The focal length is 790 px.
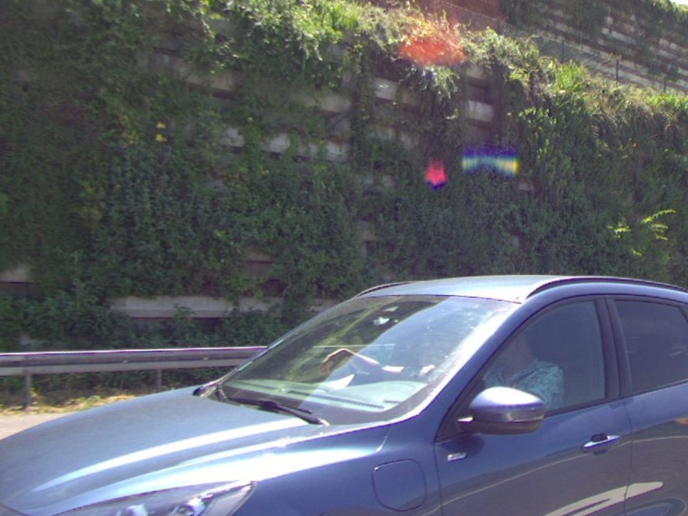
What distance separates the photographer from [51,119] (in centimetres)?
1600

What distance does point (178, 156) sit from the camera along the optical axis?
56.6ft

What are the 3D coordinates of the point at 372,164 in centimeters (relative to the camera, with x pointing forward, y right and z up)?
(2023, 77, 225)

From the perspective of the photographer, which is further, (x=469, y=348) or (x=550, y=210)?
(x=550, y=210)

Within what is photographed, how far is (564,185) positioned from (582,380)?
21.0 meters

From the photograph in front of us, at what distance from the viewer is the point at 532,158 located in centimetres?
2342

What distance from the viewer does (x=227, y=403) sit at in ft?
12.4

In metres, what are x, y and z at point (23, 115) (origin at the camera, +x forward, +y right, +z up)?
(15.73, -5.87, 2.51)

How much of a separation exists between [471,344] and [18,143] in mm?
13446

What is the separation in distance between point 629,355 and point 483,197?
18211mm

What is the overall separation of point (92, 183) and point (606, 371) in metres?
13.8

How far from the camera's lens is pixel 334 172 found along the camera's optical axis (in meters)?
19.0

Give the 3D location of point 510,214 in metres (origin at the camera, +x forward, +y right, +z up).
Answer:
(22.63, 4.82, 1.21)

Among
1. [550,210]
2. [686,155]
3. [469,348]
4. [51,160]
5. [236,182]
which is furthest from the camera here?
[686,155]

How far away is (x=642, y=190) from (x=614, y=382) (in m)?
24.9

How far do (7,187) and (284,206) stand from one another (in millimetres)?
5571

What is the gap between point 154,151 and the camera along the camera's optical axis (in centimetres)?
1687

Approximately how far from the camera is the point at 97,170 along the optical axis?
16121 mm

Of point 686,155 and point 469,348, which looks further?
point 686,155

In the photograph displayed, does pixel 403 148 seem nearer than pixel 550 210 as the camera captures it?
Yes

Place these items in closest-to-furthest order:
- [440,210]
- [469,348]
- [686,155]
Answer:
1. [469,348]
2. [440,210]
3. [686,155]

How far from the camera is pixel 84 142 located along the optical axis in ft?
53.5

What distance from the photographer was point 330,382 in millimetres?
4063
